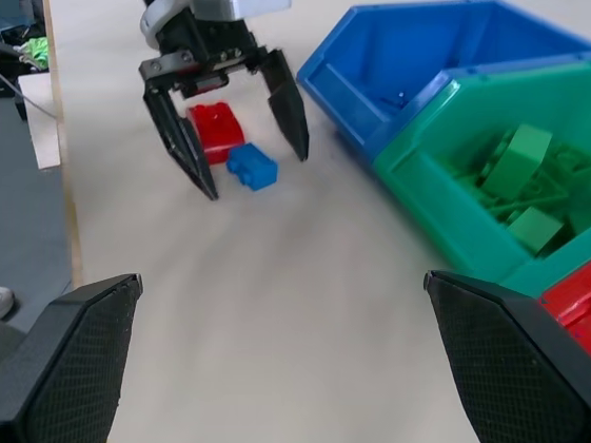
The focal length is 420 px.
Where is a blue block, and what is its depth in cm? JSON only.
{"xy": [256, 171], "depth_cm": 27.2}
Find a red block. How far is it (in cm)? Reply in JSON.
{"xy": [219, 131], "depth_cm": 29.7}
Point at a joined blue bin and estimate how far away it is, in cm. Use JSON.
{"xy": [388, 58], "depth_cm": 33.1}
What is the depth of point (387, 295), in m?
0.223
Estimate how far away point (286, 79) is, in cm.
27.9
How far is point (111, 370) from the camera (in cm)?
8.2
